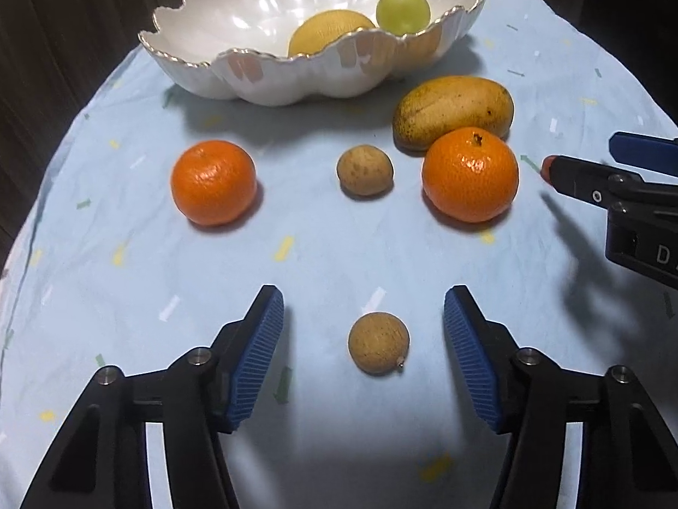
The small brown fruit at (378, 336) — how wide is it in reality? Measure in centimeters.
Looks like 2.1 centimeters.
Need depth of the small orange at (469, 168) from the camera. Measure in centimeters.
13.9 centimeters, roughly.
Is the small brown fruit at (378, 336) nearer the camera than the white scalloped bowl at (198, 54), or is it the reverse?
The small brown fruit is the nearer one.
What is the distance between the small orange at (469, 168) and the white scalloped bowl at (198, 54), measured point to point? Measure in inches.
Around 9.8 inches.
